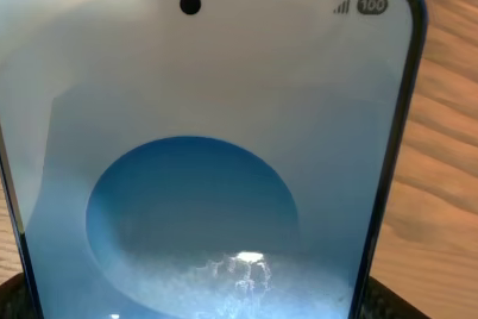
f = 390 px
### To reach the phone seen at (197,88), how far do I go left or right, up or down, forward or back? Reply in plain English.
Using the gripper's own axes, the move from the fingertips to the phone is 0.1 cm right, 5.3 cm up and 0.4 cm back.

